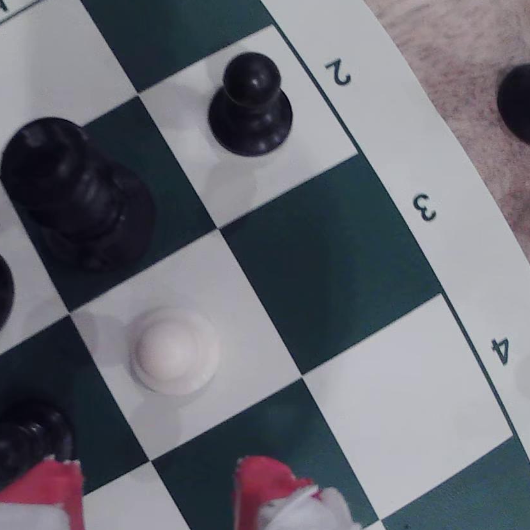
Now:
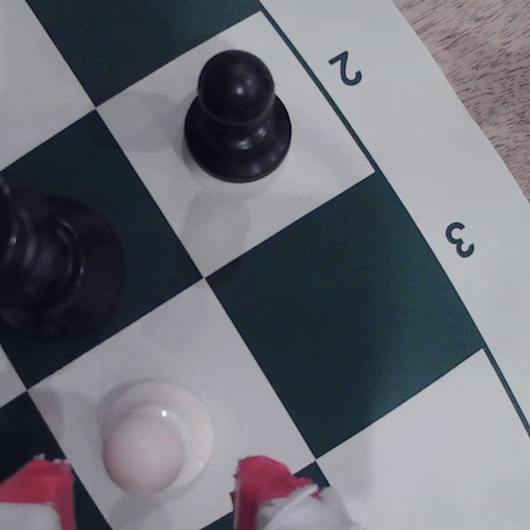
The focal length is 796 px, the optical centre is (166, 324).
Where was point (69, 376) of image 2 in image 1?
[104, 303]
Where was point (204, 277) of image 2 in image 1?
[218, 228]
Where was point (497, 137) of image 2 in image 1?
[459, 129]
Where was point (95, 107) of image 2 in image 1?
[138, 93]
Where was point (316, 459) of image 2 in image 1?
[302, 376]
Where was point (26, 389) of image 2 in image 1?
[68, 312]
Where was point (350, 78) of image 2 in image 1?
[341, 79]
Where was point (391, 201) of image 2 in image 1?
[370, 176]
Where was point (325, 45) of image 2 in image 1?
[323, 53]
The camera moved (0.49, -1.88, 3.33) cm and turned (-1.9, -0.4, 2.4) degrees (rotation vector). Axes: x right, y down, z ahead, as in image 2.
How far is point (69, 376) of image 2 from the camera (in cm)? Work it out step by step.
Match in image 1: (104, 303)
Lens distortion: small
Corrected for the turn = (104, 303) rotated by (1.9, 0.4, -2.4) degrees = (108, 279)
Shift in y = 279 − 376 = -97 px
Pixels from centre = 279 − 324 = -45 px
Depth = (focal length × move down − pixels from centre × move ahead) ÷ shift = (796 × (-1.88) − (-45) × 3.33) ÷ (-97) = (-1496.48 − (-149.85)) ÷ (-97) = -1346.63 ÷ (-97) = 13.9 cm
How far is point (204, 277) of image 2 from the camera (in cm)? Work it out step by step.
Match in image 1: (218, 228)
Lens distortion: small
Corrected for the turn = (218, 228) rotated by (1.9, 0.4, -2.4) degrees = (219, 199)
Shift in y = 199 − 277 = -78 px
Pixels from centre = 199 − 324 = -125 px
Depth = (focal length × move down − pixels from centre × move ahead) ÷ shift = (796 × (-1.88) − (-125) × 3.33) ÷ (-78) = (-1496.48 − (-416.25)) ÷ (-78) = -1080.23 ÷ (-78) = 13.8 cm
